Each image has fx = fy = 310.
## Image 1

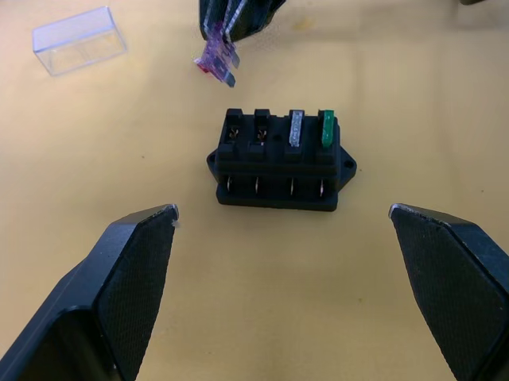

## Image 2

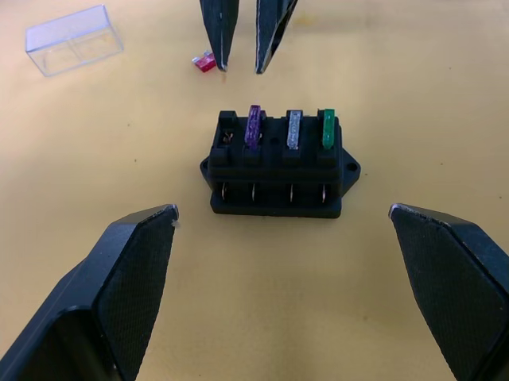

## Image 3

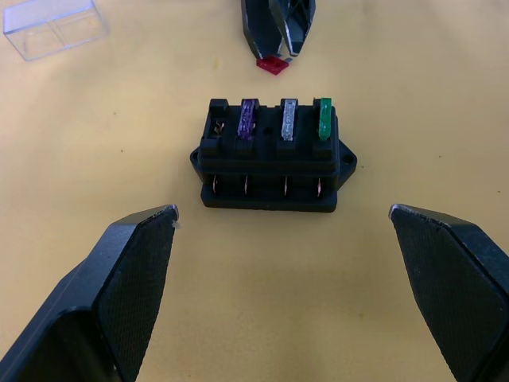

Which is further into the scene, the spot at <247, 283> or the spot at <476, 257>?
the spot at <247, 283>
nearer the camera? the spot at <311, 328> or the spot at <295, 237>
the spot at <311, 328>
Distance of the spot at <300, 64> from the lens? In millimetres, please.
200 millimetres
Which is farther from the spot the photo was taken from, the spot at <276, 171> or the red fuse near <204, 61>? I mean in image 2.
the red fuse near <204, 61>
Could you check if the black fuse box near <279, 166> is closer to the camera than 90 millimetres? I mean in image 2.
no
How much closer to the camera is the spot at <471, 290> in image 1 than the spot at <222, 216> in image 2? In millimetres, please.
96 millimetres
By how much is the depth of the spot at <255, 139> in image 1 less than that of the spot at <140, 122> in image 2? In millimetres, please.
49 millimetres
